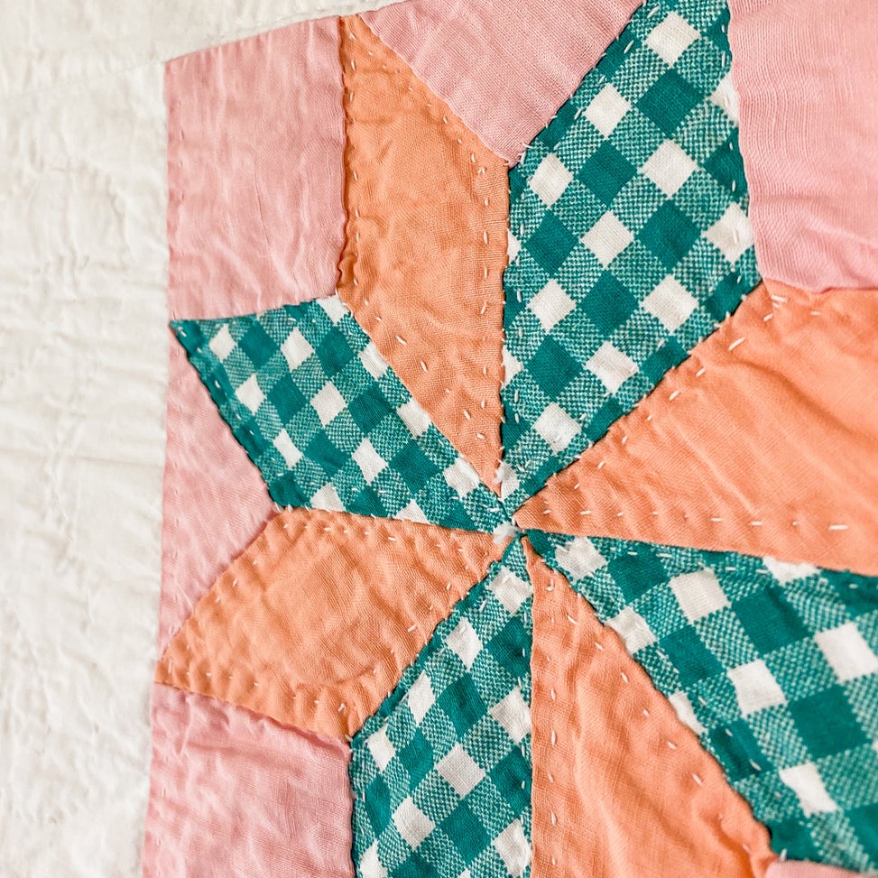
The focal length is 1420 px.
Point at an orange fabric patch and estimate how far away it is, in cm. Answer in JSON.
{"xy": [423, 243], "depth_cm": 35.1}
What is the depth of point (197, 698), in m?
0.390
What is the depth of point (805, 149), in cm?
28.5
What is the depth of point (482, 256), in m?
0.339
